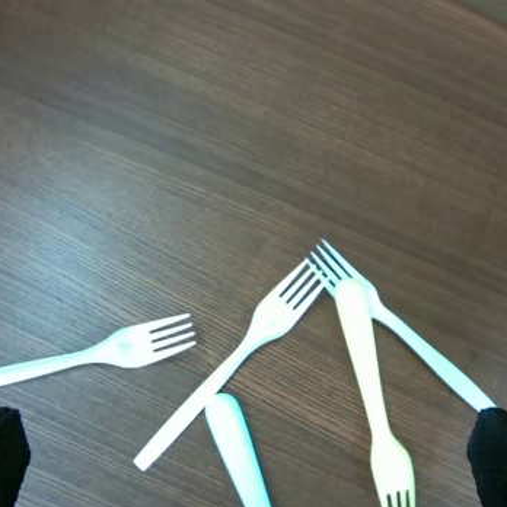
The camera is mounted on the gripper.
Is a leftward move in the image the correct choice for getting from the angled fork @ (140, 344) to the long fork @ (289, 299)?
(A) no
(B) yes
A
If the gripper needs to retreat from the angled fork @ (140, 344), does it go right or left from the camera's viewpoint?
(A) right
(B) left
A
